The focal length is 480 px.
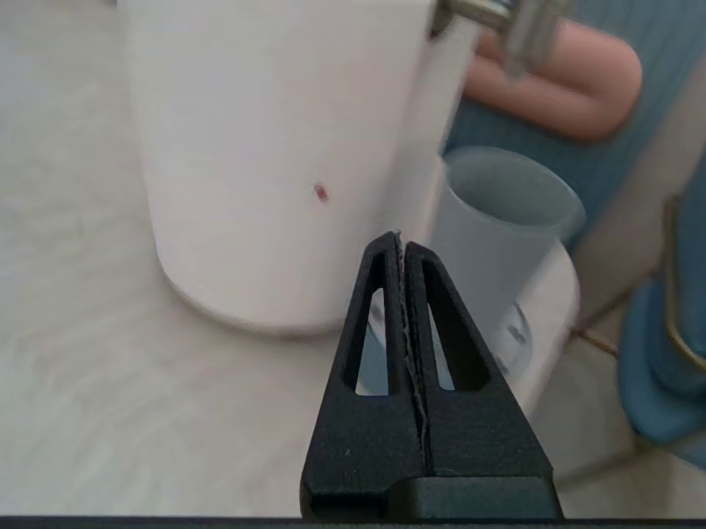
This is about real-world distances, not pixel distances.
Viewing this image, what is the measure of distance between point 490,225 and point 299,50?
0.124 m

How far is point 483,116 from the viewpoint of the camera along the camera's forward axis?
1.236 meters

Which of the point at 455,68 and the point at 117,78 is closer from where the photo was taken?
the point at 455,68

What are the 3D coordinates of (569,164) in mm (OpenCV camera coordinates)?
(535, -248, 1187)

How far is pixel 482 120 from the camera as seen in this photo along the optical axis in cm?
124.5

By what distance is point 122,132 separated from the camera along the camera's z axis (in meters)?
0.524

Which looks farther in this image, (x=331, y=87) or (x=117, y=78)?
(x=117, y=78)

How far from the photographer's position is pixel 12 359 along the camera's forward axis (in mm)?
312

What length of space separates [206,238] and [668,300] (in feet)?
2.579

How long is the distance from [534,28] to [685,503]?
4.455 ft

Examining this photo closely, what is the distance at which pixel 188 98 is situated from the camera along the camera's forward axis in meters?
0.243

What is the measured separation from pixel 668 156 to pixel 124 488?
1231mm

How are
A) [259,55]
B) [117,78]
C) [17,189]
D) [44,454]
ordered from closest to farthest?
[259,55] → [44,454] → [17,189] → [117,78]

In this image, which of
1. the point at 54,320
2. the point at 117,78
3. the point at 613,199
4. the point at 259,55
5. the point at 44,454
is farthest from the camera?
the point at 613,199

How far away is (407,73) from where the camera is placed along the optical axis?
0.803 feet

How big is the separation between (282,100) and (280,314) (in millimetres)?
154

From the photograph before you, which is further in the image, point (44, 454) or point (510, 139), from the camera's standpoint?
point (510, 139)

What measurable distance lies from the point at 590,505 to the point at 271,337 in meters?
1.080

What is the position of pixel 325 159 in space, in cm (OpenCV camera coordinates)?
(-1.5, -5.6, 25.7)

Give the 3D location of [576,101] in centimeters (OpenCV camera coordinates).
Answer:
(48.2, -35.1, 103.5)

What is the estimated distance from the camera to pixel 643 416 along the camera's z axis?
846 millimetres

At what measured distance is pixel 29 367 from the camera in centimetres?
31.0

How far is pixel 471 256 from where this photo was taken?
26.2 cm
